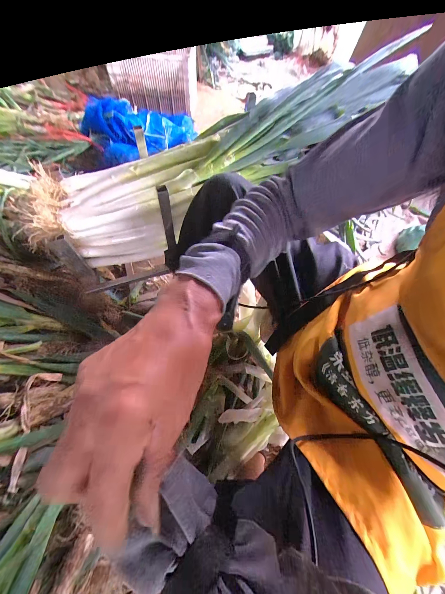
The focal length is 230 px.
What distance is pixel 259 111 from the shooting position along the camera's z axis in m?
0.538

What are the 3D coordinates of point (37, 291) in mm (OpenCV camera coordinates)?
(-550, -17, 677)

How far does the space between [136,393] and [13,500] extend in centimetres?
58.6

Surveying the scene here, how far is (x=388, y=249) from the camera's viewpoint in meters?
0.987

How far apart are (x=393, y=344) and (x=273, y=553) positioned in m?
0.252

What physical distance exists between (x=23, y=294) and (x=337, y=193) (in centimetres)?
82.0

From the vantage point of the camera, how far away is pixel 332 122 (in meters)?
0.532

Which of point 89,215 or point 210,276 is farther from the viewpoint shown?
point 89,215

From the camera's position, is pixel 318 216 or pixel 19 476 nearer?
pixel 318 216

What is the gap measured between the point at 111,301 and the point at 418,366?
81.0 centimetres

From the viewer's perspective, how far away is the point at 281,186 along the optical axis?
28.1cm

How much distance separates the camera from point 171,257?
2.217ft

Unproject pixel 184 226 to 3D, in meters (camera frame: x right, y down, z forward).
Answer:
(-0.101, -0.189, 0.608)

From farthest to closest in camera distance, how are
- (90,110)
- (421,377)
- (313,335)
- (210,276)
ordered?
(90,110) → (313,335) → (421,377) → (210,276)

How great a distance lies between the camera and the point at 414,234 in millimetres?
929

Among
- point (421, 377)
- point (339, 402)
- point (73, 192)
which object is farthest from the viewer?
point (73, 192)

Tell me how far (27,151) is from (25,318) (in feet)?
2.690

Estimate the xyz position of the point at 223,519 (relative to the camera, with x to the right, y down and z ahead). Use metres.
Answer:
(0.001, 0.172, 0.176)

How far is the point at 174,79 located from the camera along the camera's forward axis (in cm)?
146.4

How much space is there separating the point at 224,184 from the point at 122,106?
96.5 centimetres

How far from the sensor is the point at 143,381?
0.133 m

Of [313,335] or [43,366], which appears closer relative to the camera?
[313,335]

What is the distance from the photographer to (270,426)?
58.6 centimetres
